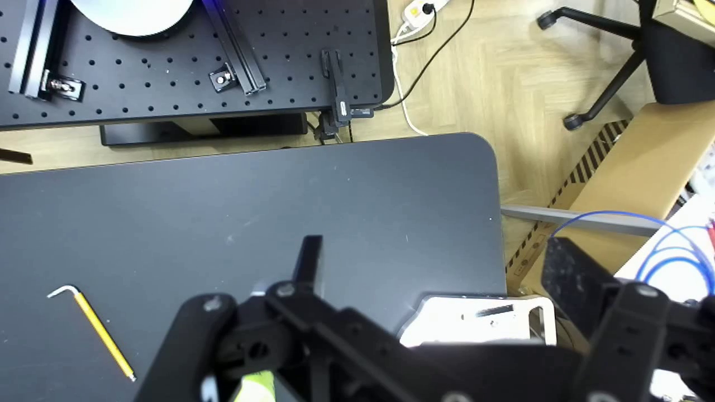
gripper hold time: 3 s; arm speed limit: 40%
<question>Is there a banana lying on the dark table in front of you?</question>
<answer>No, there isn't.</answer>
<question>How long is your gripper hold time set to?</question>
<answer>Your gripper hold time is set to 3 seconds.</answer>
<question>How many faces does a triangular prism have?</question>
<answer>Five</answer>
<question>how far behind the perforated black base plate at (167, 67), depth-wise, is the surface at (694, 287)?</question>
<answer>30.0cm</answer>
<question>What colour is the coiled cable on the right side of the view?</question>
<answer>Blue</answer>
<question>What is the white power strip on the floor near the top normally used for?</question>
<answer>Plugging in several electrical devices</answer>
